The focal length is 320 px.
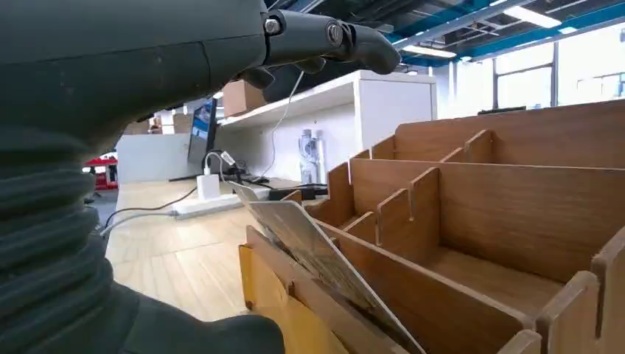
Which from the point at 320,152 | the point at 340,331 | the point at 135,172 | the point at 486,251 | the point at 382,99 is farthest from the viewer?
the point at 135,172

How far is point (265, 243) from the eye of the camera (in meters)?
0.197

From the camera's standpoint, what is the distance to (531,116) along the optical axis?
184 millimetres

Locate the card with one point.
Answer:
(312, 251)

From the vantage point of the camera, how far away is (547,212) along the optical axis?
14.2 cm

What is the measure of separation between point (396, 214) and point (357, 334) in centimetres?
8.4

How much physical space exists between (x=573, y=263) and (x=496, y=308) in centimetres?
8.0

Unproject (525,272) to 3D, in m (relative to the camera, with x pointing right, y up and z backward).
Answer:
(0.105, -0.046, -0.156)

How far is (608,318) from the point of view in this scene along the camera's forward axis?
0.088m

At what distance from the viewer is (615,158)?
15.4 centimetres

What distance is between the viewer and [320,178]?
1.004 meters

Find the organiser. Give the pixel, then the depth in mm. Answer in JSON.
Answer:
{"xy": [480, 207], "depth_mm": 170}

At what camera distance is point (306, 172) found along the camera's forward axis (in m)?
1.031

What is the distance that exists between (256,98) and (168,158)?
92.4cm

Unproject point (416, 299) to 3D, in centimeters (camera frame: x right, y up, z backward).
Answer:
(3.8, -4.4, -11.6)

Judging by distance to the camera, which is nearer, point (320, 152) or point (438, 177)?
point (438, 177)

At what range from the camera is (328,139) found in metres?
0.969

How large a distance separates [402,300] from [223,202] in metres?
0.607

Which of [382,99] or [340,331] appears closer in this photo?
[340,331]
